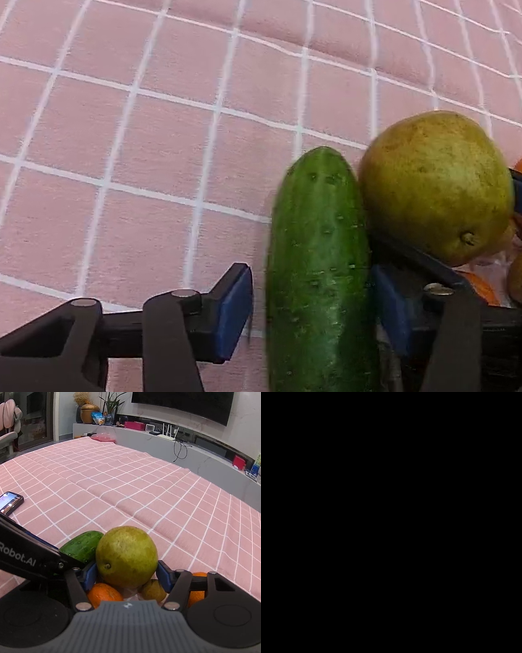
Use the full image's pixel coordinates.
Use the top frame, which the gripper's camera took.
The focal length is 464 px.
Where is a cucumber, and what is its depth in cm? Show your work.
Location: (321, 277)
Edge pixels: (265, 280), (370, 271)
Span in pixels = √((370 − 265)² + (280 − 271)²) = 105 px
Actual span ≈ 3.5 cm
Distance = focal length × actual span / span in pixels = 464 × 3.5 / 105 = 15.5 cm
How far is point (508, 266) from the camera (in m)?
0.22
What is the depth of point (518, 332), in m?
0.09
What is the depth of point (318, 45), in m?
0.27
